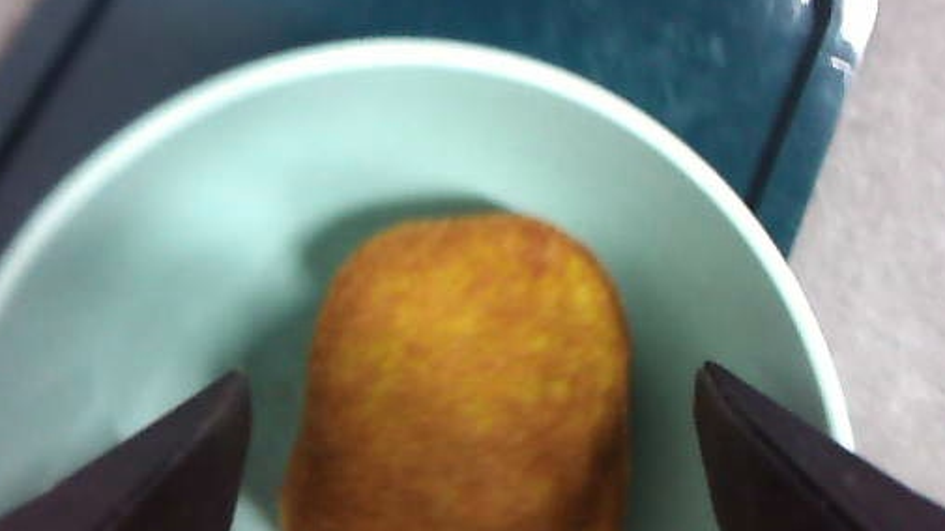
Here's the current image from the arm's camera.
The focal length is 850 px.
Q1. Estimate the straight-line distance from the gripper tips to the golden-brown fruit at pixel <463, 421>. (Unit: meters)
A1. Around 0.012 m to the golden-brown fruit at pixel <463, 421>.

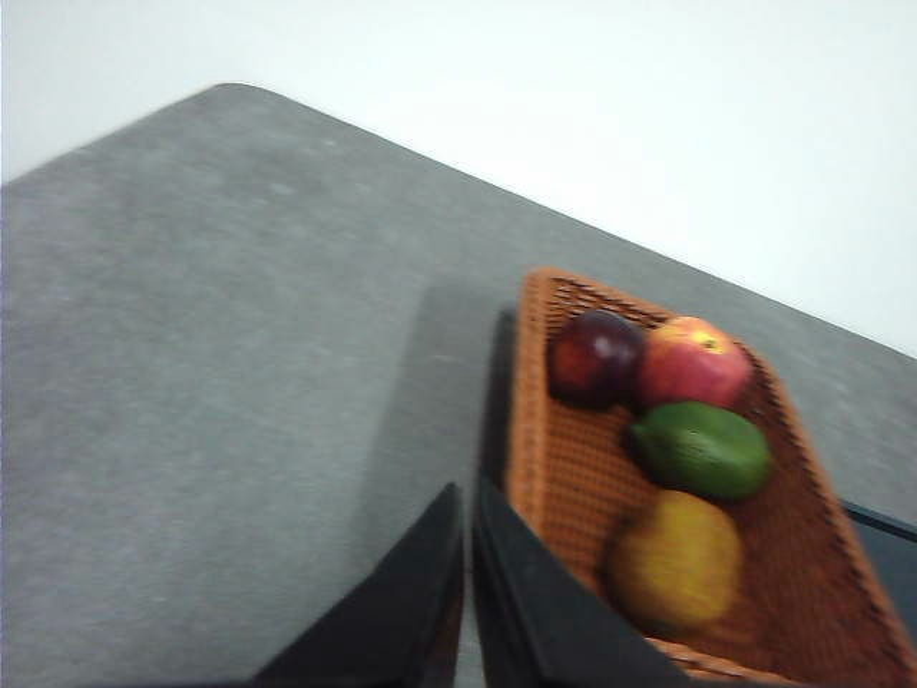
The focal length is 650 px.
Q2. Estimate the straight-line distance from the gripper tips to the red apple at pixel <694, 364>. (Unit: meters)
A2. Around 0.319 m to the red apple at pixel <694, 364>.

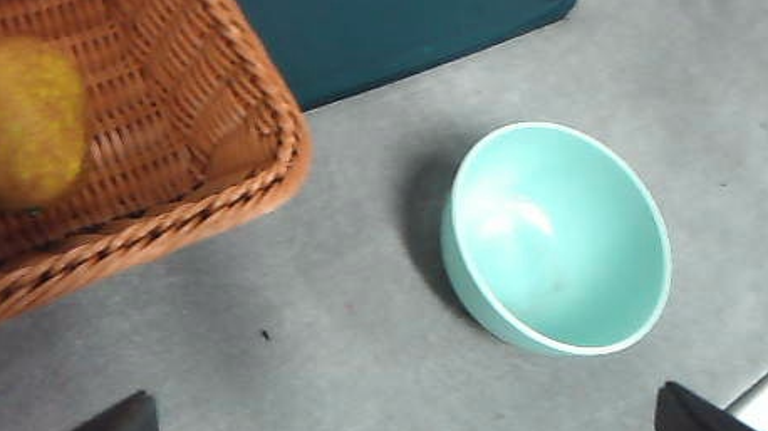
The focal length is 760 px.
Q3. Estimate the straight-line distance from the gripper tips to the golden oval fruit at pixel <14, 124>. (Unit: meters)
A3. Around 0.229 m to the golden oval fruit at pixel <14, 124>.

